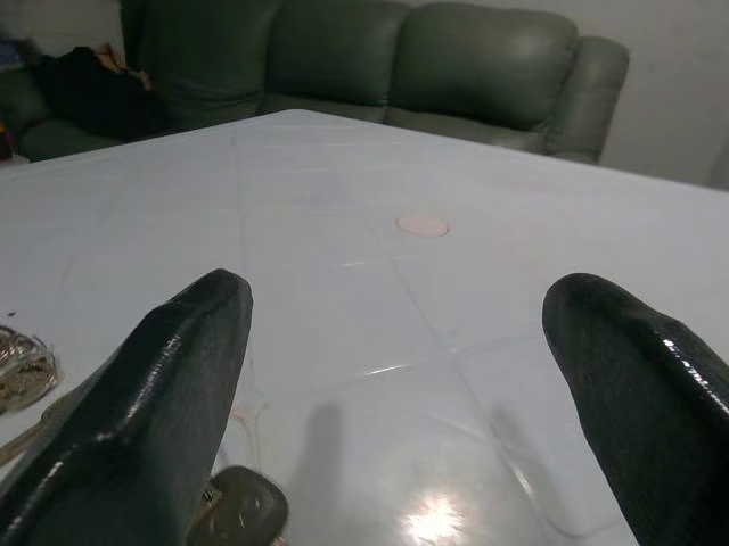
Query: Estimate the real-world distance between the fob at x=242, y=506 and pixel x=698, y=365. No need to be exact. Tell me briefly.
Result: About 0.15 m apart.
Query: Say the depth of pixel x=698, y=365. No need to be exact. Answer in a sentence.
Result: The camera is 0.06 m from pixel x=698, y=365.
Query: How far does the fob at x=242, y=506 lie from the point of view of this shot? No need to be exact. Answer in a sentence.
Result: That's 0.16 m.
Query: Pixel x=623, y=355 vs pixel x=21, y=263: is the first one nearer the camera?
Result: Yes.
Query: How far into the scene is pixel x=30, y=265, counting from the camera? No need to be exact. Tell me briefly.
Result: 0.30 m.
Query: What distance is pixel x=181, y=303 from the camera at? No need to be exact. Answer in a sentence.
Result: Pixel x=181, y=303 sits about 0.08 m away.
